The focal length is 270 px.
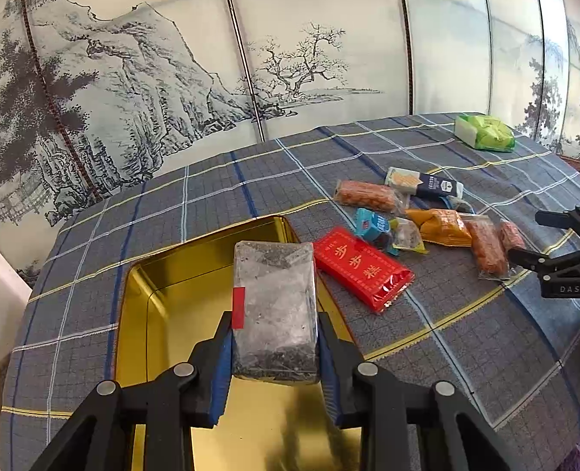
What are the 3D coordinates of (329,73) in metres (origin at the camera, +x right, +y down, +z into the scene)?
(0.116, -0.454, 0.634)

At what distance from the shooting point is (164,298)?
268mm

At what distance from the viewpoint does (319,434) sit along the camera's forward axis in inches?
5.96

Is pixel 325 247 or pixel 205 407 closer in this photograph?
pixel 205 407

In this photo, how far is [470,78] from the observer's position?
718 millimetres

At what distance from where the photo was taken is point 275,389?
184 millimetres

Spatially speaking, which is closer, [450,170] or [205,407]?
[205,407]

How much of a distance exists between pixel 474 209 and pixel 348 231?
196 millimetres

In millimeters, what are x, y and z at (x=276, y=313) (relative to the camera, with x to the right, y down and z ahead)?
(-5, 30, 98)

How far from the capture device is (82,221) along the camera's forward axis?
471mm

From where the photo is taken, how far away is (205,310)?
25.2cm

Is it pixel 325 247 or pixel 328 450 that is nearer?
pixel 328 450

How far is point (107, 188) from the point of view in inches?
23.70

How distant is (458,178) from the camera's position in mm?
363

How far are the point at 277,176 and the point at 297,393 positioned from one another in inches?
13.49

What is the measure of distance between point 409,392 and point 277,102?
722 millimetres
